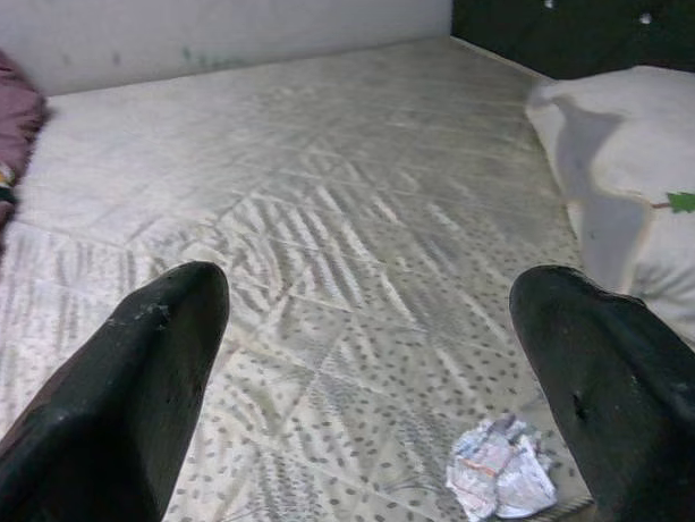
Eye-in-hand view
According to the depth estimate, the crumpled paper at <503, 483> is 38 cm from the camera.
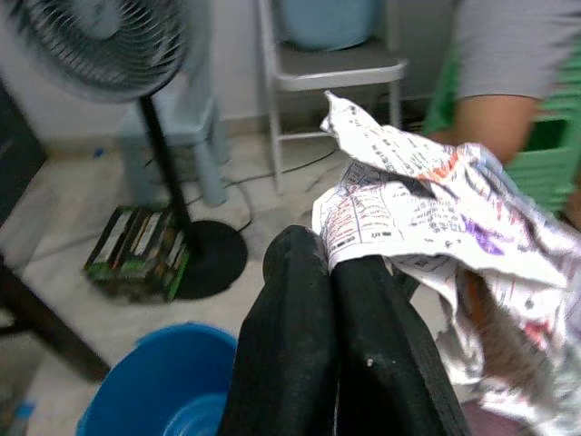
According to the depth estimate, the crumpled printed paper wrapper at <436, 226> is 9 cm from the camera.
